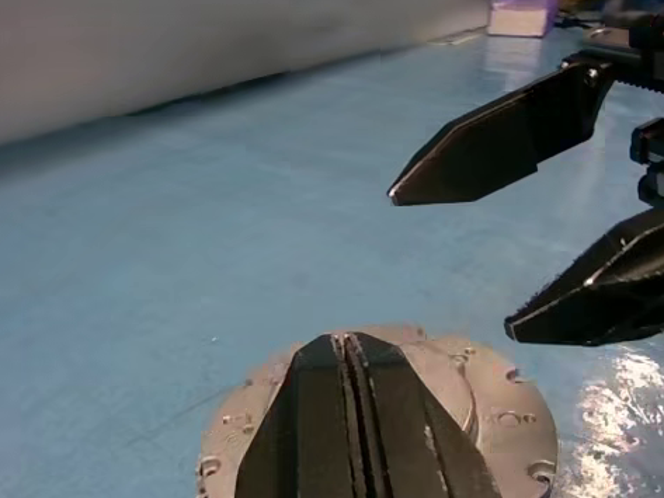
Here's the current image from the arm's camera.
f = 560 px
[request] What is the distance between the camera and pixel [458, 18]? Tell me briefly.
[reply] About 94.8 centimetres from the camera.
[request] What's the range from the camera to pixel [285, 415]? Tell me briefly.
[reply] Roughly 7.2 centimetres from the viewpoint.
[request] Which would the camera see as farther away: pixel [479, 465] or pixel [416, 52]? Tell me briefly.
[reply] Pixel [416, 52] is farther.
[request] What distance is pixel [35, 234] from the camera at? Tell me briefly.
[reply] I'd estimate 34.1 centimetres.
